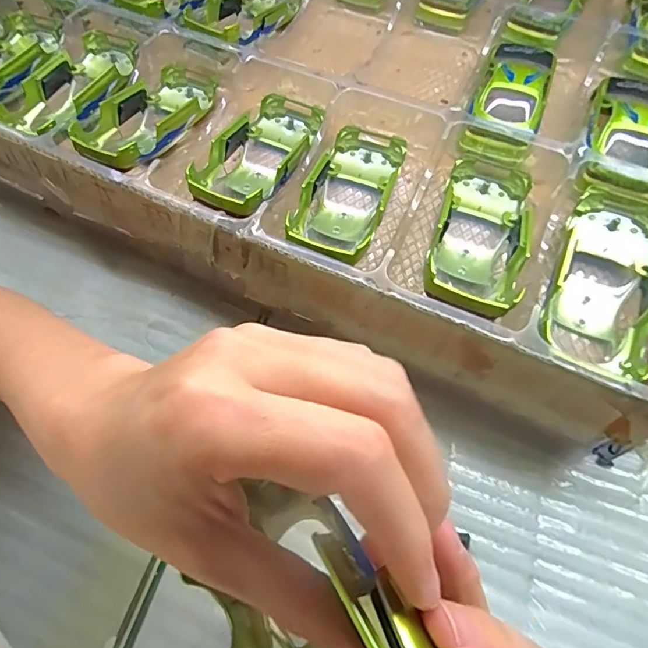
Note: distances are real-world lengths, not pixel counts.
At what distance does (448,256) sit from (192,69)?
10.33 inches

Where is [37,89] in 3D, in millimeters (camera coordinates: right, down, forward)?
(-231, -189, 328)

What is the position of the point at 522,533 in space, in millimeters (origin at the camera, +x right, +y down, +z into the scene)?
(114, 121, 311)

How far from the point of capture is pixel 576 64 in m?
0.410

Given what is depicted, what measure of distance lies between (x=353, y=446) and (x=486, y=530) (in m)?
0.246

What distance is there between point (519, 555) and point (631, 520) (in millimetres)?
73

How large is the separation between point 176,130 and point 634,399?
1.054 feet

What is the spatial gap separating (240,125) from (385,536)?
298mm

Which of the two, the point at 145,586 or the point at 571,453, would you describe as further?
the point at 571,453

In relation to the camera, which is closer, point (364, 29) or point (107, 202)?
point (107, 202)

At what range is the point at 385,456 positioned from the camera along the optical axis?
10.2 cm

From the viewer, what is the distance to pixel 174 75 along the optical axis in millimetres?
362

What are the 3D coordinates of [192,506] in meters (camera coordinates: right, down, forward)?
(-0.034, 0.045, 0.118)

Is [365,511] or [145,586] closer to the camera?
[365,511]

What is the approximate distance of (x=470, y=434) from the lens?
0.331 m

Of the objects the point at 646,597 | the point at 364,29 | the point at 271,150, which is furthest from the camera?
the point at 364,29

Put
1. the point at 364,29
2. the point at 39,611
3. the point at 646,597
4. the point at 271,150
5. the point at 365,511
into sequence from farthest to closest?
the point at 364,29, the point at 271,150, the point at 646,597, the point at 39,611, the point at 365,511

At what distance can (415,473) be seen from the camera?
0.116m

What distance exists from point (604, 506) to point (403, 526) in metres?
0.272

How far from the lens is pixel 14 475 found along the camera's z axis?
0.962 feet

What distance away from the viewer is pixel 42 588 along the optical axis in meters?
0.272

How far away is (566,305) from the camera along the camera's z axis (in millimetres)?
312

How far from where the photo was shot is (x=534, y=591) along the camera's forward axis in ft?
0.982
